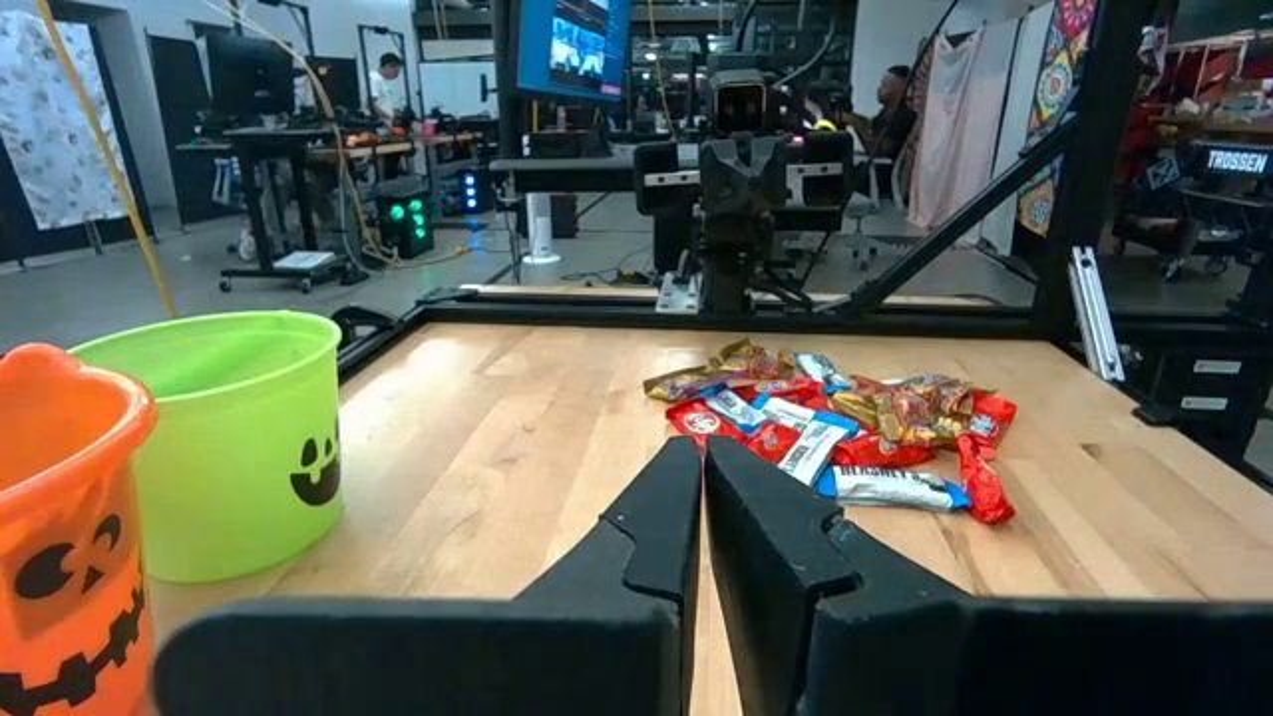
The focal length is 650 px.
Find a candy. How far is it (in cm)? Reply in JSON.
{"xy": [860, 486], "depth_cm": 41.5}
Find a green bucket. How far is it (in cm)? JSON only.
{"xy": [259, 500], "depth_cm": 34.3}
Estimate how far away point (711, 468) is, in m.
0.101
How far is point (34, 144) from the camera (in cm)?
445.5
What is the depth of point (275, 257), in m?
4.362
